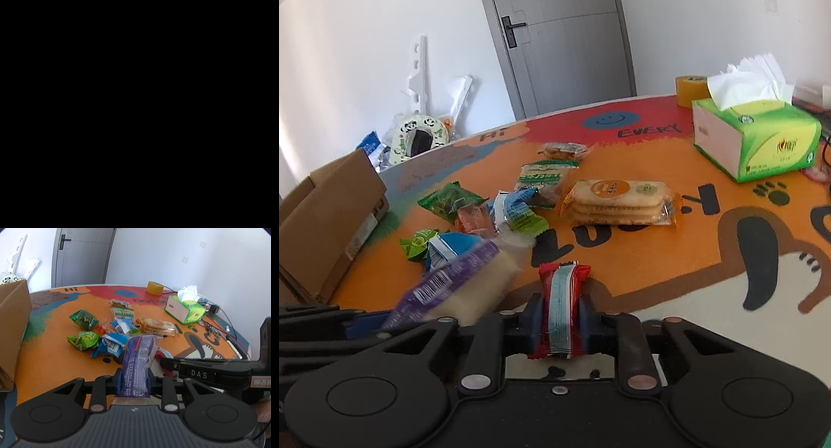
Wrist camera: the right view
Input: Quick sanity check: the biscuits @ x=619, y=206 more than 26 cm out from the camera?
Output: No.
Input: Quick sanity check: the tissue box @ x=757, y=142 more than 44 cm out from the camera?
Output: No.
Input: Quick sanity check: the red pack @ x=561, y=306 more than 30 cm out from the camera?
Output: No.
Input: Quick sanity check: pixel x=440, y=299 more than 10 cm out from the camera?
Output: Yes.
Input: Quick sanity check: pixel x=397, y=219 more than 60 cm out from the camera?
Output: No.
Input: Quick sanity check: pixel x=567, y=140 more than 70 cm out from the camera?
Output: No.
Input: Can you tell if pixel x=607, y=28 is closer to the camera than pixel x=680, y=129?
Output: No.
Input: Depth estimate for pixel x=380, y=235, please.
Output: The range from the camera to pixel x=380, y=235 is 30 cm.
